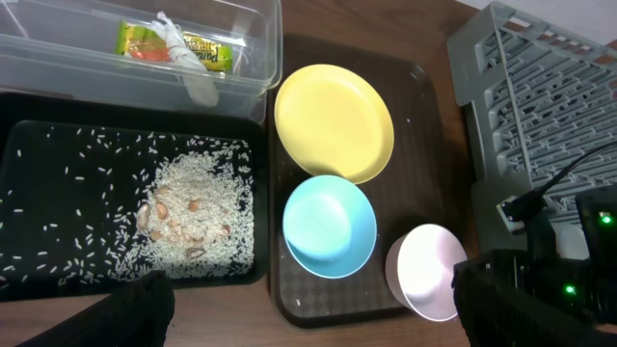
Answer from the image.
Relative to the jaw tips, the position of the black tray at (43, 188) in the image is higher.
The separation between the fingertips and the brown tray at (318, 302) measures 31cm.
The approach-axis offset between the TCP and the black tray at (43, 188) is 20cm.
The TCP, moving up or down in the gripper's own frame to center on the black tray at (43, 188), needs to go 8cm down.
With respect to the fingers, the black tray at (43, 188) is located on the left.
